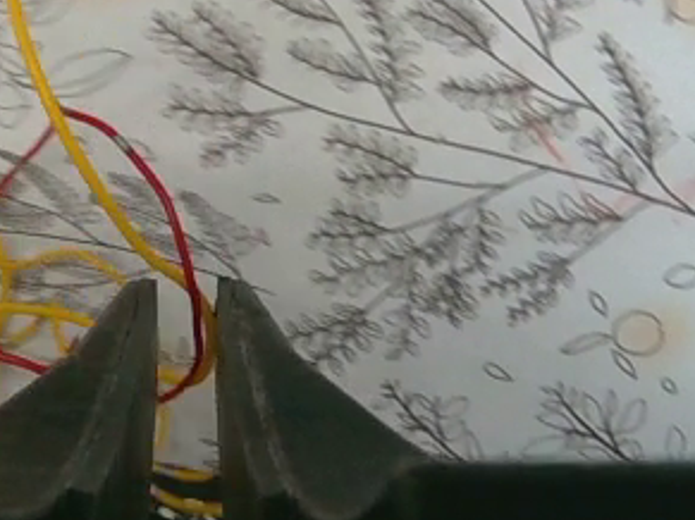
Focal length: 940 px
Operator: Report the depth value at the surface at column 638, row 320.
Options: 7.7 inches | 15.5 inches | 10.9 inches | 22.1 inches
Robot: 7.7 inches
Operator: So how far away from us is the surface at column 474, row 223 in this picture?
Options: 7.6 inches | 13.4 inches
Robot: 7.6 inches
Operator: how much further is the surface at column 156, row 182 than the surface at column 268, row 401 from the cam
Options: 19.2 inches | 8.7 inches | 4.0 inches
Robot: 4.0 inches
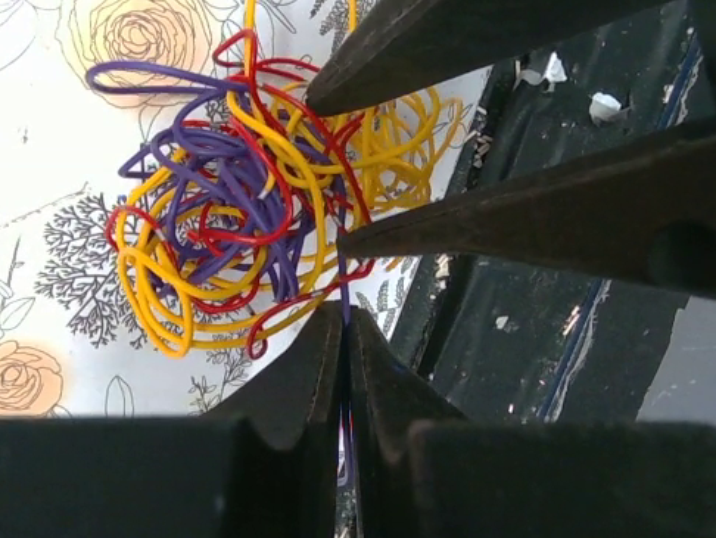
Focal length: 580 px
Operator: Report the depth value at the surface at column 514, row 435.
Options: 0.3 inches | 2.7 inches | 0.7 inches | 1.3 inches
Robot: 1.3 inches
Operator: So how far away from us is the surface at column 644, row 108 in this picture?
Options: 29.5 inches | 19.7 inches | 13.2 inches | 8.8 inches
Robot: 8.8 inches
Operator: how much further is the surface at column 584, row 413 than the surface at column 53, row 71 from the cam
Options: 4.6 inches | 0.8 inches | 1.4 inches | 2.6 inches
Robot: 4.6 inches
